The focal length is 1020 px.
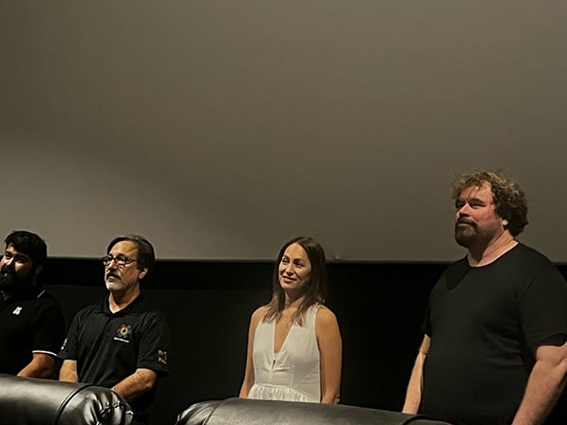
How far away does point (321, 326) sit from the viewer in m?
3.61

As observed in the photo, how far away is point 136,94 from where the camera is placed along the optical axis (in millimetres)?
4517

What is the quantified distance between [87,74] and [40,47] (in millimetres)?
337

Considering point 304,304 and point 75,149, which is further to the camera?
point 75,149

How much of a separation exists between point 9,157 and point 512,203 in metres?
2.63

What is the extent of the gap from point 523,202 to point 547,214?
0.28 meters

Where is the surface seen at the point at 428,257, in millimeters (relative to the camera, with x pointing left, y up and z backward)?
(-528, -164, -3744)

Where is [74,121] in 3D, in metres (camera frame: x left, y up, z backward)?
(0.97, 0.42, -4.69)

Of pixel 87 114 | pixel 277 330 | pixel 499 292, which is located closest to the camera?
pixel 499 292

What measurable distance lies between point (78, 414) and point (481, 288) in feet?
6.27

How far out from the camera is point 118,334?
3.90 meters

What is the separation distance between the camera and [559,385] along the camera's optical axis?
2955mm

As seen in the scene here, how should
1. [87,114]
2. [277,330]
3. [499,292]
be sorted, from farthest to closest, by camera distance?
[87,114] → [277,330] → [499,292]

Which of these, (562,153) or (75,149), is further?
(75,149)

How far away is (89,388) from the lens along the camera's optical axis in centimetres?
147

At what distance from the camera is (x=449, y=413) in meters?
3.05

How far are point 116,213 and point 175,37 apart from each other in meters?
0.83

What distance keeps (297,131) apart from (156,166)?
2.38 ft

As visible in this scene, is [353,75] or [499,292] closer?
[499,292]

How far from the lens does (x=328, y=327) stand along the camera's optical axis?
11.9 ft

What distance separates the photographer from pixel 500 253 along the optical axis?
321cm

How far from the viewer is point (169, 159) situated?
14.4 feet

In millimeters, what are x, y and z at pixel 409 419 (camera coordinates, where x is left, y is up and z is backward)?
(-148, -244, -1206)
